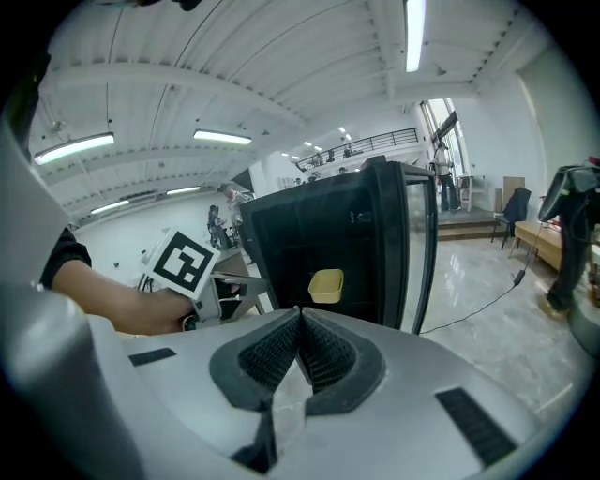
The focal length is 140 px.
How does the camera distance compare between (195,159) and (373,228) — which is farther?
(195,159)

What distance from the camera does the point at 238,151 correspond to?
3.289 meters

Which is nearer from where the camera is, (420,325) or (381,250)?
(381,250)

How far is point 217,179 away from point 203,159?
1432 millimetres

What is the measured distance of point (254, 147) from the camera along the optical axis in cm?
332.8

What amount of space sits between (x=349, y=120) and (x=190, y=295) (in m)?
3.768

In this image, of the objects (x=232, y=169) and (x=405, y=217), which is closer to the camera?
(x=405, y=217)

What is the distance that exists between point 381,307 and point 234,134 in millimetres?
3118

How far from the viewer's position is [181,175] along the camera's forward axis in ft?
10.602

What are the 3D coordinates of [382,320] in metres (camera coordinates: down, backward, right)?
(0.206, -0.301, 0.206)

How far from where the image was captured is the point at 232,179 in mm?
4679

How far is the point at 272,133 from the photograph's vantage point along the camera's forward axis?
287.5 cm

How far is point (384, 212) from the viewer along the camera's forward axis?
0.779 feet

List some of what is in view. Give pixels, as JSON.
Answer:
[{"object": "container", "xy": [325, 286]}]

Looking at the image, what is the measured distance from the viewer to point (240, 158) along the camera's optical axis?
3731 millimetres

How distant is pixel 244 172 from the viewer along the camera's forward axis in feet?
14.373

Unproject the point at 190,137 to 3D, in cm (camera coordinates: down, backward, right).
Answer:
(-199.3, -198.1, -216.5)

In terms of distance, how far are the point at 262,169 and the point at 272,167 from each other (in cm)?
28.7
